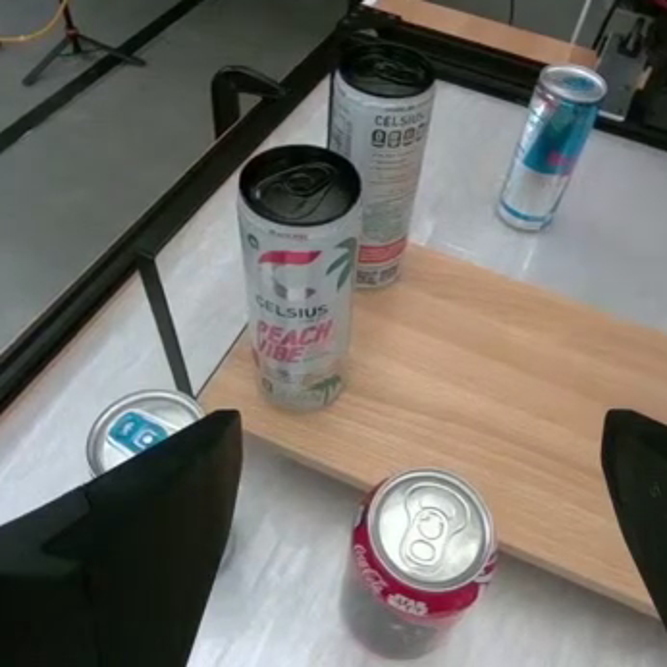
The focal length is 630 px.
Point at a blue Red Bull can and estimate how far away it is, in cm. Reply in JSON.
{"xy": [571, 89], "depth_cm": 47.3}
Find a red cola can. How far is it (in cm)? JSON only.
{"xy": [421, 563], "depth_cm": 25.7}
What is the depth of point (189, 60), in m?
2.234
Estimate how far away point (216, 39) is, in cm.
233.5
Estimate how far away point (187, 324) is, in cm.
47.1
